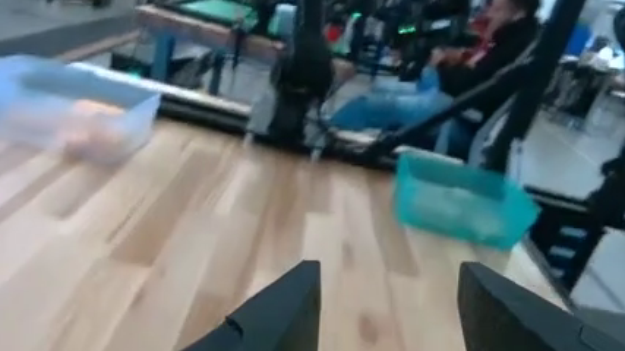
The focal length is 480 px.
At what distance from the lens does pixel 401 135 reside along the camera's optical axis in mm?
777

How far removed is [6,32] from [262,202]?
159.88 inches

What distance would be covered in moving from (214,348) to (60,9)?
222.26 inches

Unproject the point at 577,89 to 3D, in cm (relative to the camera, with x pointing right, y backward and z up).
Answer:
(273.6, -470.7, 88.8)

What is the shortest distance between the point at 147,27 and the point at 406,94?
1.09 meters

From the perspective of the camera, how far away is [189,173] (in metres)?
0.61

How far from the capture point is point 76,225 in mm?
458

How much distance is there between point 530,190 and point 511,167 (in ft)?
0.37

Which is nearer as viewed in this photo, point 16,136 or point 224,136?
point 16,136

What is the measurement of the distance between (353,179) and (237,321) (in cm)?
66.4

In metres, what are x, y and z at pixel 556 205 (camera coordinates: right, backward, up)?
(0.433, -0.801, -0.053)

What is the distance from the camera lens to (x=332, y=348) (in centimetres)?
38.2

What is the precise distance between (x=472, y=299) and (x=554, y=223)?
2.701 ft

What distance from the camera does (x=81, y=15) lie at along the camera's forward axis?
4.87 m

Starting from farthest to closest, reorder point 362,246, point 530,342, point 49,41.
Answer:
point 49,41 > point 362,246 > point 530,342

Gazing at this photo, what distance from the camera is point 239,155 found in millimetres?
705

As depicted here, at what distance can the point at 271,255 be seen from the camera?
488 millimetres

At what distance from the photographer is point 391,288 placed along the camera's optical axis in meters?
0.48

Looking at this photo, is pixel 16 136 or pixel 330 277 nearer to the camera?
pixel 330 277

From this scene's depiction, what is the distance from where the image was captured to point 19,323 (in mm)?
339

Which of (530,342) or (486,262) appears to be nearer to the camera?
(530,342)

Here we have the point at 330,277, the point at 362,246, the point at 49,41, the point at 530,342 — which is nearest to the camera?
the point at 530,342

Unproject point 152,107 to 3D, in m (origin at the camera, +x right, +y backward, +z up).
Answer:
(-0.207, -0.648, 0.088)
